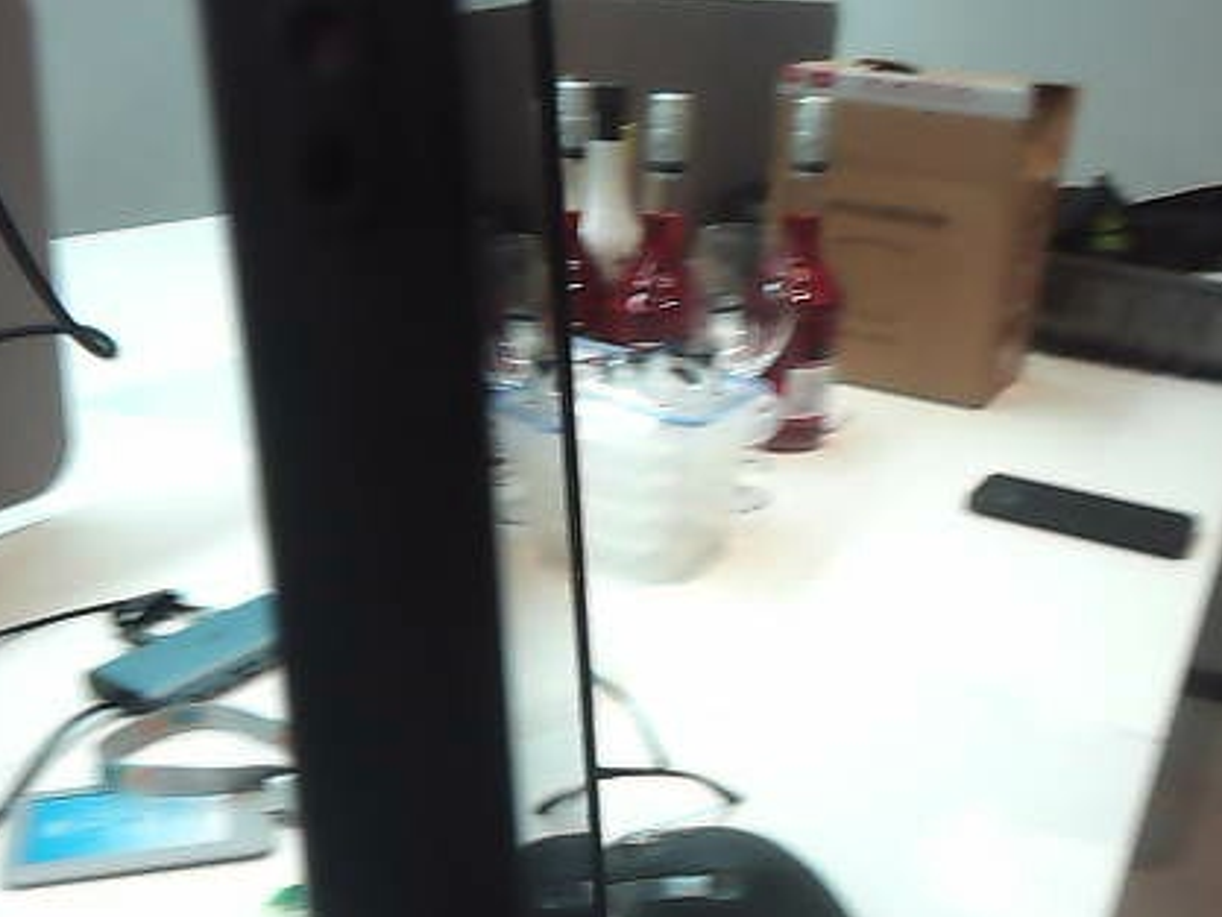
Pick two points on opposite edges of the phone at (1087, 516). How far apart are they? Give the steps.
True size ≈ 16.3 cm
Edge pixels: (974, 492), (1192, 539)
Apparent size = √((1192 - 974)² + (539 - 492)²) = 223 px
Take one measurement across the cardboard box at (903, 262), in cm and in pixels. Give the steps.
True size ≈ 29.5 cm
Edge pixels: (886, 387), (931, 71)
Apparent size = √((931 - 886)² + (387 - 71)²) = 319 px
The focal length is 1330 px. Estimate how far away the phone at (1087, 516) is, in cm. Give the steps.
Distance from the camera = focal length × true size / apparent size = 1330 × 16.3 / 223 = 97.2 cm
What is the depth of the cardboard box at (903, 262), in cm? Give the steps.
Distance from the camera = focal length × true size / apparent size = 1330 × 29.5 / 319 = 123.0 cm
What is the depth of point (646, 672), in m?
0.756
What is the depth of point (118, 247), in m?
1.677
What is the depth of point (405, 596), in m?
0.068
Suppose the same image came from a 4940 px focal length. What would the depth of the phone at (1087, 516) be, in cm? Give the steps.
Distance from the camera = focal length × true size / apparent size = 4940 × 16.3 / 223 = 361.1 cm
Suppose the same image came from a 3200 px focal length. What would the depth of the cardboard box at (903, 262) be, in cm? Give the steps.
Distance from the camera = focal length × true size / apparent size = 3200 × 29.5 / 319 = 295.9 cm
